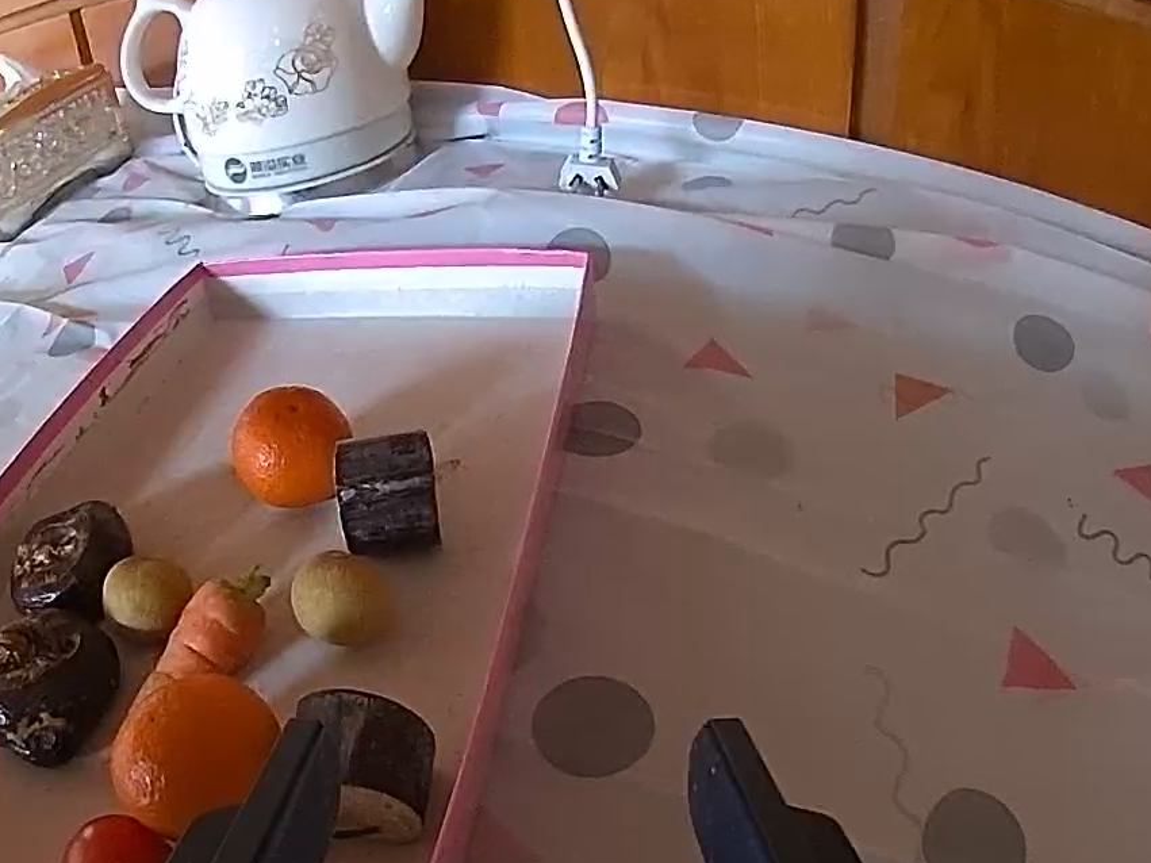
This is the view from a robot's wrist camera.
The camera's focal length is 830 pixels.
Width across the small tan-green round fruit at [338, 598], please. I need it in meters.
approx. 0.028 m

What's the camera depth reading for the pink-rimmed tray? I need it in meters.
approx. 0.334 m

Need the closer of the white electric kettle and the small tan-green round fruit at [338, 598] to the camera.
the small tan-green round fruit

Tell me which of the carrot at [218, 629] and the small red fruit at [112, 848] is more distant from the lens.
the carrot

